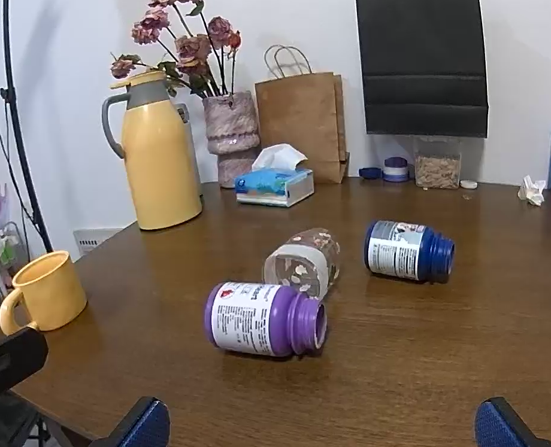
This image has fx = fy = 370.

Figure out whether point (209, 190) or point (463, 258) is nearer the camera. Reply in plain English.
Of point (463, 258) and point (209, 190), nearest the camera position is point (463, 258).
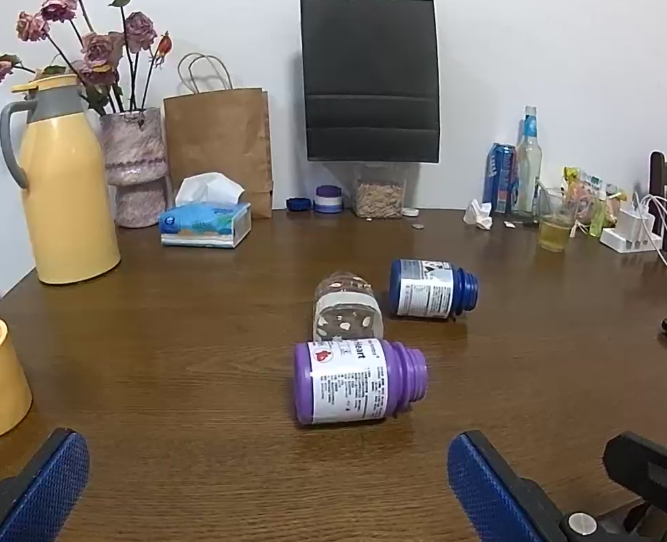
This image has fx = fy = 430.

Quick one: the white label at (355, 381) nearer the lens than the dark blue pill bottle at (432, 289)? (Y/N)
Y
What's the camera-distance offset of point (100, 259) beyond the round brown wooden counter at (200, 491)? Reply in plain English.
Seen from the camera, point (100, 259) lies further off than the round brown wooden counter at (200, 491) by about 314 mm.
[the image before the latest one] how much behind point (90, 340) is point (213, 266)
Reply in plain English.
The camera's distance to point (213, 266) is greater than its distance to point (90, 340) by 131 mm.
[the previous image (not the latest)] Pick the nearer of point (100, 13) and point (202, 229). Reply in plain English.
Of the two, point (100, 13) and point (202, 229), the one nearest the camera is point (202, 229).
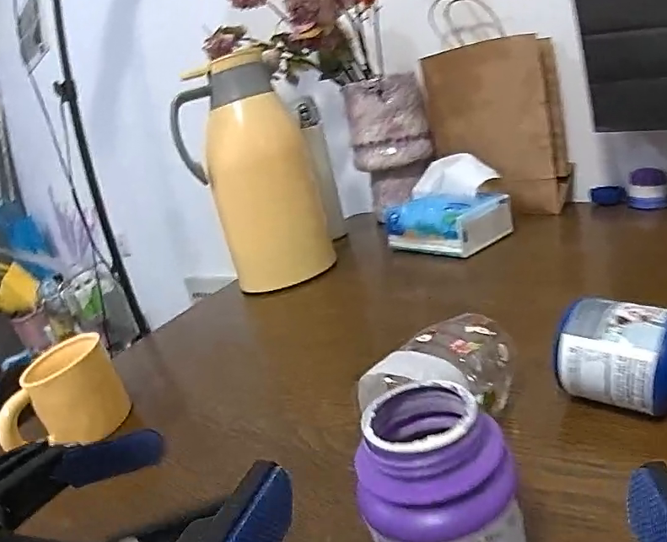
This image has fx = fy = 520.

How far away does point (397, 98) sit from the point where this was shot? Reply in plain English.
Looking through the camera, point (397, 98) is about 763 mm away.
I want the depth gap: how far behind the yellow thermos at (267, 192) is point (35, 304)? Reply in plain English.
Relative to the camera, point (35, 304) is deeper than the yellow thermos at (267, 192) by 1440 mm.
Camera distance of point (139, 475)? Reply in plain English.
Point (139, 475) sits 364 mm from the camera.
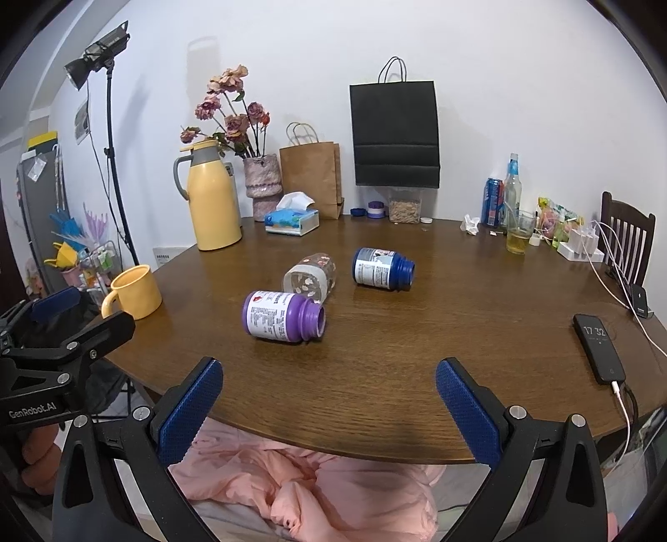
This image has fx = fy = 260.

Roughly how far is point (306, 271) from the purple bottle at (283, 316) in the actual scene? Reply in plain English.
In the real scene, point (306, 271) and the purple bottle at (283, 316) are separated by 94 mm, point to point.
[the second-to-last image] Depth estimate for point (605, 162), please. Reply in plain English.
The distance from the camera to point (605, 162) is 679 mm.
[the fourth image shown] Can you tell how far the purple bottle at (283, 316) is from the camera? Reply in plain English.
The distance between the lens and the purple bottle at (283, 316) is 302 mm.
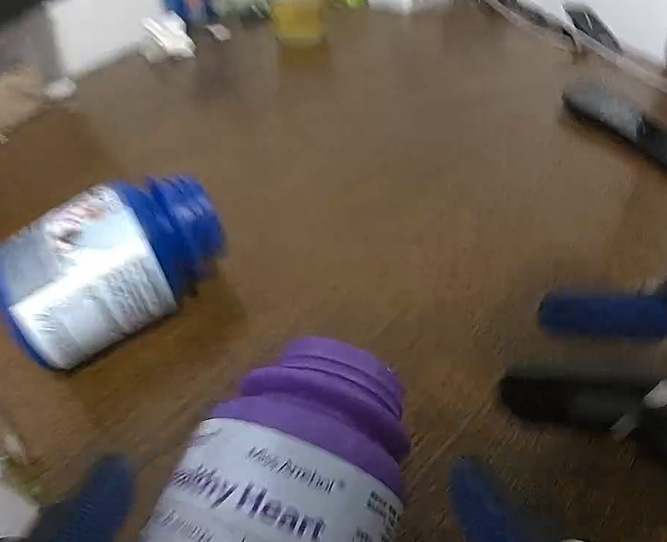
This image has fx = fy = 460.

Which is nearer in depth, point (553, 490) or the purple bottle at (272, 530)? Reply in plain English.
Between point (553, 490) and the purple bottle at (272, 530), the one more in the foreground is the purple bottle at (272, 530).
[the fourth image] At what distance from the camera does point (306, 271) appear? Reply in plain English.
From the look of it, point (306, 271) is 375 mm from the camera.
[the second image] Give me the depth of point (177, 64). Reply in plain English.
Point (177, 64) is at a depth of 767 mm.
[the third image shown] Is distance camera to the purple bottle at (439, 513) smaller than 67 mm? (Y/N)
N
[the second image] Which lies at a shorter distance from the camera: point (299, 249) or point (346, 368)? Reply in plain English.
Between point (299, 249) and point (346, 368), the lens is nearest to point (346, 368).
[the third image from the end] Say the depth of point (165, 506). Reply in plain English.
Point (165, 506) appears at a camera distance of 320 mm.
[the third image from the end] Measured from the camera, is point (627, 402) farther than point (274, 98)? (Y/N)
N
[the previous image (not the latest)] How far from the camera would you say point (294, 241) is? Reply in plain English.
Relative to the camera, point (294, 241) sits at a depth of 677 mm.
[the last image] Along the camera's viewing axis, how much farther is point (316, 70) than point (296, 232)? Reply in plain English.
The extra depth of point (316, 70) over point (296, 232) is 173 mm.
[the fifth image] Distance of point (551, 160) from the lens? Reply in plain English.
Point (551, 160) is at a depth of 296 mm.
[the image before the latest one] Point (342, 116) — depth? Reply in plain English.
The estimated depth of point (342, 116) from the camera is 728 mm.
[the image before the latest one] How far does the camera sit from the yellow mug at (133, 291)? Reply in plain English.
The camera depth at the yellow mug at (133, 291) is 371 mm.
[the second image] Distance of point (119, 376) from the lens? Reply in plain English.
From the lens, point (119, 376) is about 357 mm away.
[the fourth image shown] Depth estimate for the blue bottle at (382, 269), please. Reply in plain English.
The blue bottle at (382, 269) lies at roughly 403 mm from the camera.
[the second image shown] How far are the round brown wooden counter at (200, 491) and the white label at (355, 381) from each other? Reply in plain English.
As the crow flies, the round brown wooden counter at (200, 491) to the white label at (355, 381) is 134 mm.
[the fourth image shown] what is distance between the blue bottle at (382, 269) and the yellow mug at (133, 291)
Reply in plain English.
The distance separating the blue bottle at (382, 269) and the yellow mug at (133, 291) is roughly 447 mm.
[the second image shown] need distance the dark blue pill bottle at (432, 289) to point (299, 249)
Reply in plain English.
Point (299, 249) lies at a distance from the dark blue pill bottle at (432, 289) of about 285 mm.
